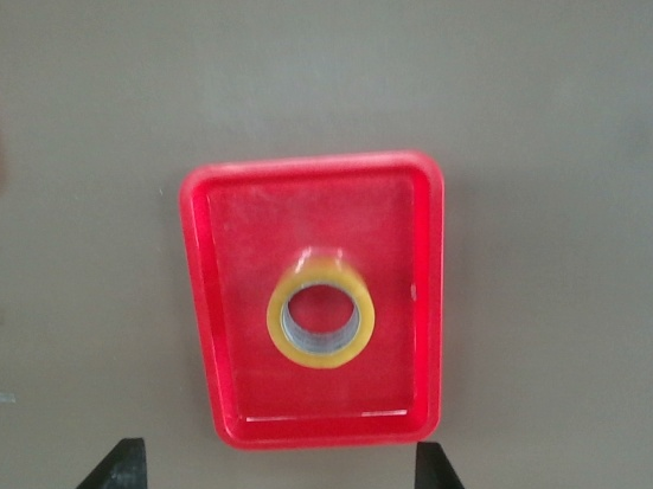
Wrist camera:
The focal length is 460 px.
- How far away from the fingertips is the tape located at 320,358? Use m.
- 0.328m.
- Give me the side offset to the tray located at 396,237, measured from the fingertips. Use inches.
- 4.0in to the right.
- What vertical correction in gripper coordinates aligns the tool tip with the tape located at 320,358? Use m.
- 0.055m down.
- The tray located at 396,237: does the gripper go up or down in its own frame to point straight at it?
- Up.
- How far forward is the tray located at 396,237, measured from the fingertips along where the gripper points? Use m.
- 0.345m.
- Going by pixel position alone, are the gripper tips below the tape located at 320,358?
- Yes.
